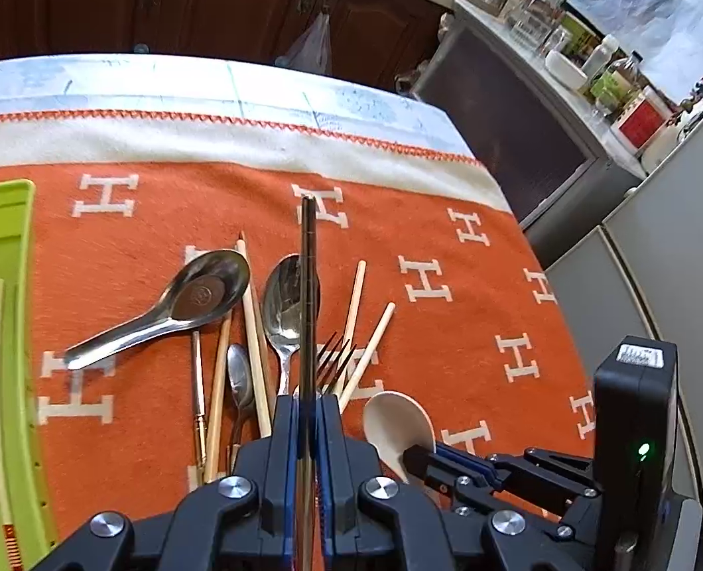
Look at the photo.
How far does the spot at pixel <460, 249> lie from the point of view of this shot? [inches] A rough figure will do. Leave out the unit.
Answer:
16
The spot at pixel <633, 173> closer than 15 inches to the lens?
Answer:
Nope
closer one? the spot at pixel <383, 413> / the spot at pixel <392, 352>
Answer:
spot at pixel <383, 413>
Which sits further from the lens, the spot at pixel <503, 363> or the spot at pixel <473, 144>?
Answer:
spot at pixel <473, 144>
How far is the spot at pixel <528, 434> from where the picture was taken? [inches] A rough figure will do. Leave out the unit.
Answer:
12
